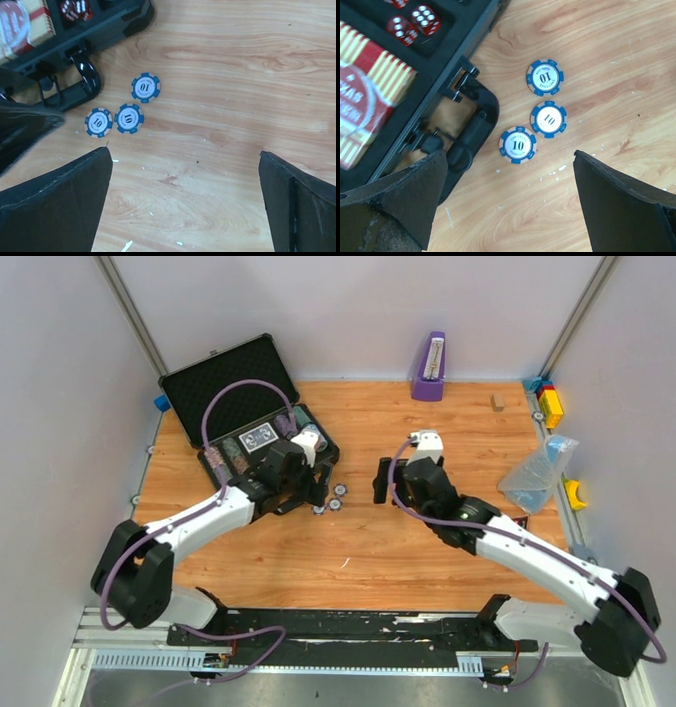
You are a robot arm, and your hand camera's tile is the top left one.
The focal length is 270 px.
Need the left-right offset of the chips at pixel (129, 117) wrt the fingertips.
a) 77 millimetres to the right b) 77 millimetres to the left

b

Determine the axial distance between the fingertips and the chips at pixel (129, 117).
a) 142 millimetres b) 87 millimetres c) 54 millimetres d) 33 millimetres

a

